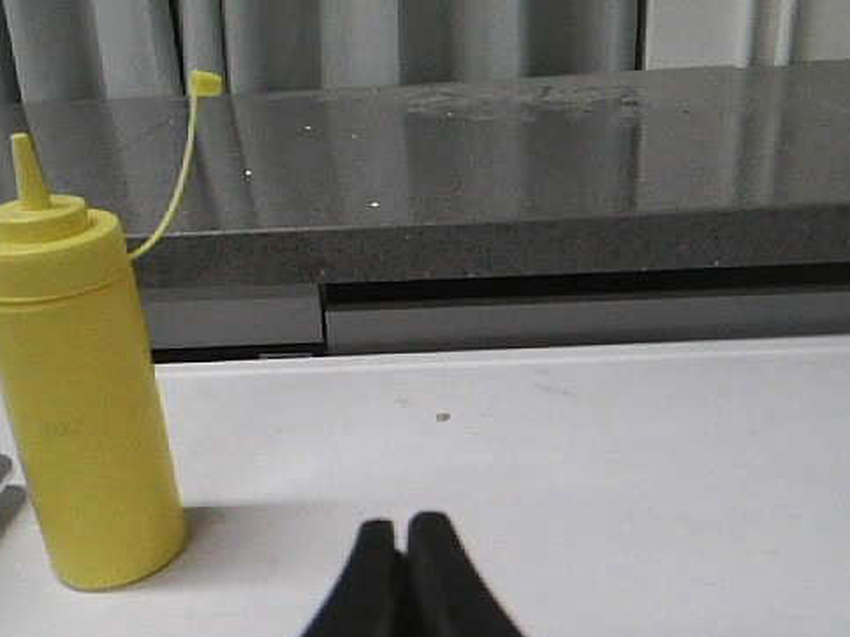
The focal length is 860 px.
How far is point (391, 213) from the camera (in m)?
0.588
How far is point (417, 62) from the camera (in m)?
1.146
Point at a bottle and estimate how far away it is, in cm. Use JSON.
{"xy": [53, 291], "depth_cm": 33.5}
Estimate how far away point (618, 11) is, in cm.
110.3
